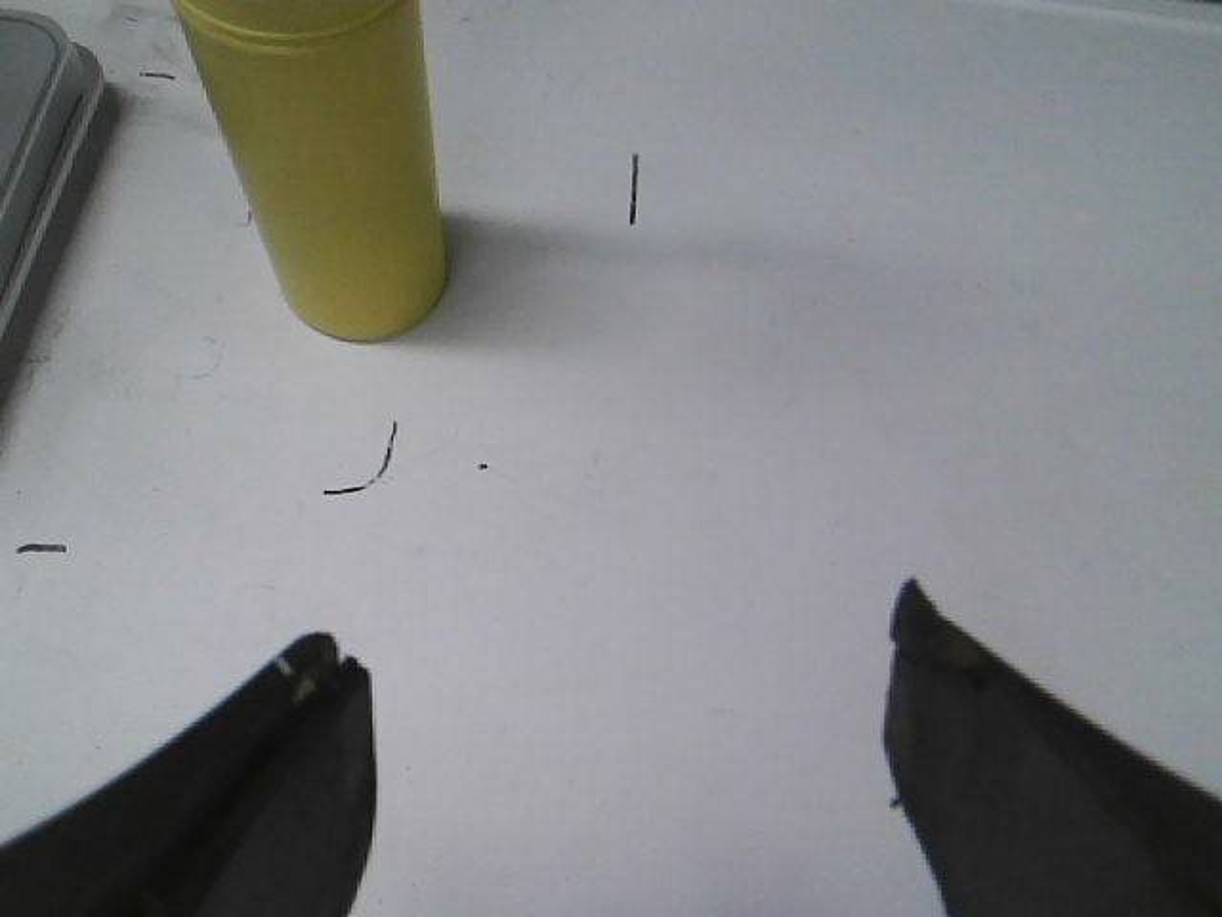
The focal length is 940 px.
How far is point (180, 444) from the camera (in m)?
0.338
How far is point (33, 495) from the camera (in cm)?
32.4
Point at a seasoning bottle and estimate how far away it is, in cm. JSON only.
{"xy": [338, 165], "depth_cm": 27.8}
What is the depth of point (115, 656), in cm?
30.4
